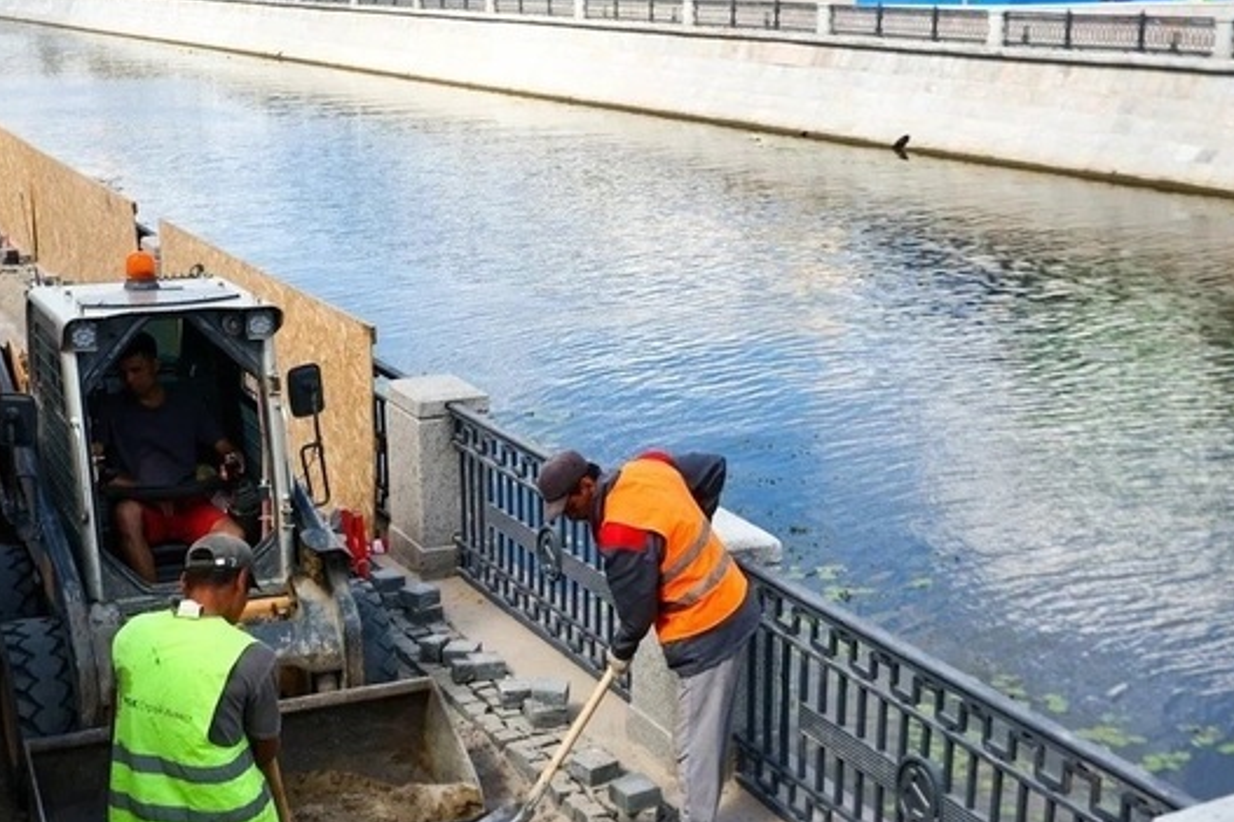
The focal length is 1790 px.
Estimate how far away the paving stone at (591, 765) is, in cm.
790.6
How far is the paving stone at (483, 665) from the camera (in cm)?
913.3
